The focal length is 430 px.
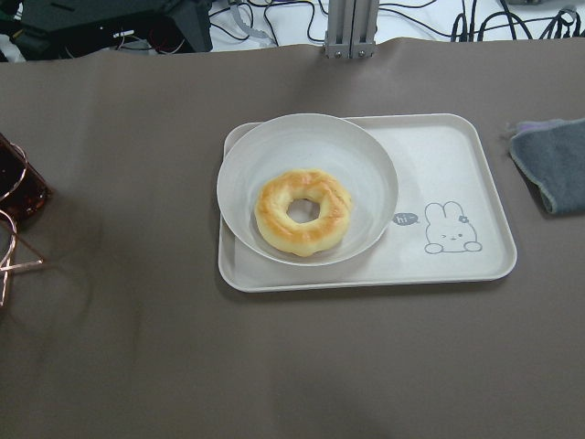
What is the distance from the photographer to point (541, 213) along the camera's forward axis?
1.539 ft

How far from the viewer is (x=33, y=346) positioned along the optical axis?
41.6 centimetres

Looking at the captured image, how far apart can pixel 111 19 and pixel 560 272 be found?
0.671 metres

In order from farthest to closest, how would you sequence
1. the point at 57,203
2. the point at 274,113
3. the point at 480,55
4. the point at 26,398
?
the point at 480,55, the point at 274,113, the point at 57,203, the point at 26,398

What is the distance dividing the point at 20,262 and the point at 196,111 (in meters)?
0.275

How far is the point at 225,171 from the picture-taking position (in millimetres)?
482

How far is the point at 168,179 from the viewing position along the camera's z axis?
0.509 metres

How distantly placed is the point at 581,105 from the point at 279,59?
40.4 centimetres

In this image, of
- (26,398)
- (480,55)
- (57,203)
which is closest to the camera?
(26,398)

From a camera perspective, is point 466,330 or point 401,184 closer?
point 466,330

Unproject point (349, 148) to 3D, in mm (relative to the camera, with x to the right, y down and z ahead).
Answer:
(68, -88, 510)

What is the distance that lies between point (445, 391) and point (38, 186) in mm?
476

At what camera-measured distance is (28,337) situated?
0.420 meters

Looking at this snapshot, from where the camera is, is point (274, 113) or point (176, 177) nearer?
point (176, 177)

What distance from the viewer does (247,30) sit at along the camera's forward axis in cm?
79.6

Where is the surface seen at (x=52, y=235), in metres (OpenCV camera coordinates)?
(-0.270, 0.015, 0.477)

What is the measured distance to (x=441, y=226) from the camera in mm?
463

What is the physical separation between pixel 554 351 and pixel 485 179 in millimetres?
194

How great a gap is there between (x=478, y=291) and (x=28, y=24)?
0.712m

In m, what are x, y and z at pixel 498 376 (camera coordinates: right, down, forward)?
(0.187, 0.141, 0.386)

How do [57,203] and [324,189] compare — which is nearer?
[324,189]

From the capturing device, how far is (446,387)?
1.258 feet

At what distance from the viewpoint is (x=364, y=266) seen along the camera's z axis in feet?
1.450
